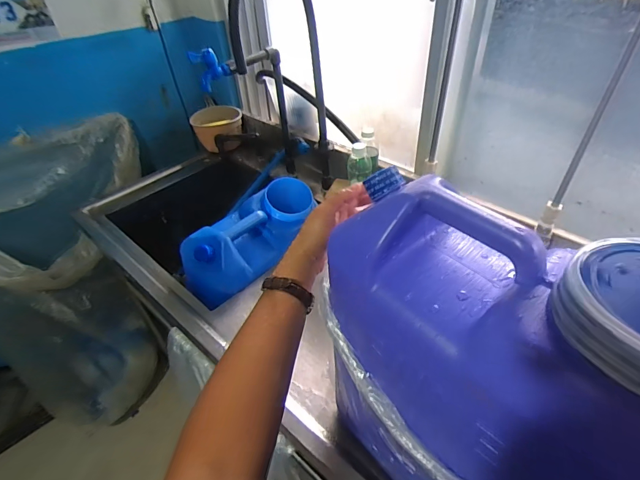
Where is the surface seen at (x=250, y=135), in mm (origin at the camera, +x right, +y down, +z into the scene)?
(-226, -341, 1210)

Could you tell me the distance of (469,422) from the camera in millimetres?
286

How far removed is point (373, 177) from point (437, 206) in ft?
0.246

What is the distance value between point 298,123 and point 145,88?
0.570 metres

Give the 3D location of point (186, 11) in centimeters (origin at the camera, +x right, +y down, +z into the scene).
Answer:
(-42.3, -72.8, 118.8)

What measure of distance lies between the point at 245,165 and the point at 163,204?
0.986ft

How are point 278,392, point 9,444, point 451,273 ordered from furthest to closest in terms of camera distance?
point 9,444 → point 278,392 → point 451,273

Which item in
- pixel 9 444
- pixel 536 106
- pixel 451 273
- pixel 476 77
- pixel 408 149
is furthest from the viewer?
pixel 9 444

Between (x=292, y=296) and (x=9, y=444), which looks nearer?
(x=292, y=296)

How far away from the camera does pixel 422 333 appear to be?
0.303 meters

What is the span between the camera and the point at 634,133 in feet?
2.061

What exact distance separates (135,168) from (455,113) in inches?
41.24

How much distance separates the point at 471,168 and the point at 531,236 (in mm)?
655

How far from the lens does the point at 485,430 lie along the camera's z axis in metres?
0.275

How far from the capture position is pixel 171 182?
1184 millimetres

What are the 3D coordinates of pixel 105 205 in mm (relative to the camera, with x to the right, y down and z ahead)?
(-598, -97, 1054)

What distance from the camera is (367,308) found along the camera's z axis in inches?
13.67

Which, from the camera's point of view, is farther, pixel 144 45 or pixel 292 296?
pixel 144 45

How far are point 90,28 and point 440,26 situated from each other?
3.216ft

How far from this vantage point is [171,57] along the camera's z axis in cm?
116.2

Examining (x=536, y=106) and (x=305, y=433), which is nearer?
(x=305, y=433)

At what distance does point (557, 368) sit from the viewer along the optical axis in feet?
0.734

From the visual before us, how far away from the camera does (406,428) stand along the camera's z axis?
1.161 feet
